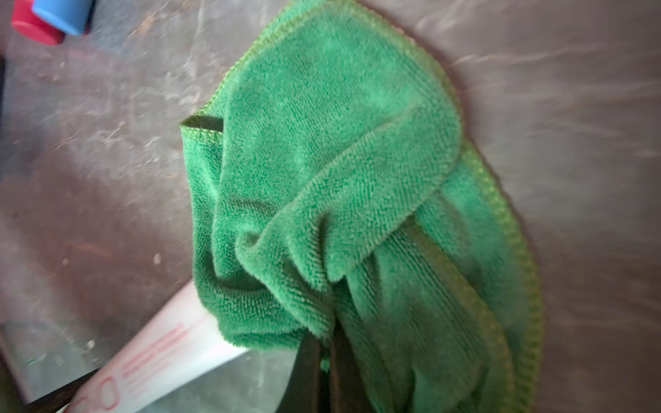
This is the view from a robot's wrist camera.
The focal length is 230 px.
**Estimate the camera's range to the spot at (506,206).
A. 116 millimeters
B. 53 millimeters
C. 78 millimeters**
C

**Say the depth of the spot at (75,342).
A. 40 millimeters
B. 206 millimeters
C. 119 millimeters
D. 69 millimeters**
B

**Does the green cloth near (322,161) appear closer to the camera than the spot at (81,158) in this picture?
A. No
B. Yes**
B

